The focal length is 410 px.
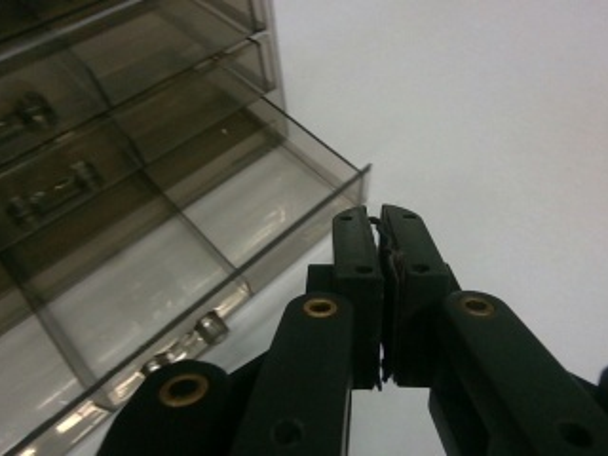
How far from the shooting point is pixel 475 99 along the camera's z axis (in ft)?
0.853

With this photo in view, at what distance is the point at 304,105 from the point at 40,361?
0.196 meters

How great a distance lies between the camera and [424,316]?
78 mm

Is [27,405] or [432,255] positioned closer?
[432,255]

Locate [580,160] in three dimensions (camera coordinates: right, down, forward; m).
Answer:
(0.161, -0.039, 0.228)

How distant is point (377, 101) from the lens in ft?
0.865

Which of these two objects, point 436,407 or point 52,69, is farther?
point 52,69

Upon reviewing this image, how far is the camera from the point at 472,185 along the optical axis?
22.3cm

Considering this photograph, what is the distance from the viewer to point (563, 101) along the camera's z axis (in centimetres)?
25.4

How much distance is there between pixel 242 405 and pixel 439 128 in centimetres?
22.6

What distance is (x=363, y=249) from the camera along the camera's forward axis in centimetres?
8.8

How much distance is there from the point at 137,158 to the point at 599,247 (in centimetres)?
22.7

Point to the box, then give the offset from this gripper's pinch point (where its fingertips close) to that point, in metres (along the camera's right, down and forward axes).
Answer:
[18,143], offset (-0.116, -0.037, 0.036)

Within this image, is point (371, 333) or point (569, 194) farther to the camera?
point (569, 194)

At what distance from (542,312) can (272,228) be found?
13.6 centimetres

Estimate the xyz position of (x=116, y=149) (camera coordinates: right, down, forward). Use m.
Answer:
(-0.078, -0.033, 0.179)

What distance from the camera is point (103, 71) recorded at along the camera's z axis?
157 mm

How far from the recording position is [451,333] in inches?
2.69
